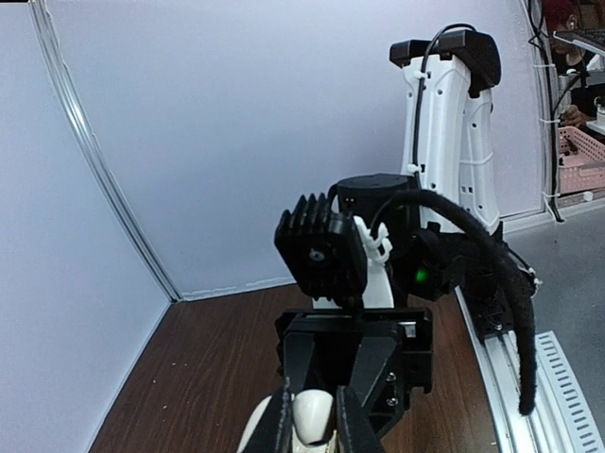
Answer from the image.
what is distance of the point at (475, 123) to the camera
About 32.3 centimeters from the camera.
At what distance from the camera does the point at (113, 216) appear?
About 72.2 centimeters.
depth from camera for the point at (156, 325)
Maybe 76.7 centimeters.
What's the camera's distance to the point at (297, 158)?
I'd estimate 63.7 centimeters.
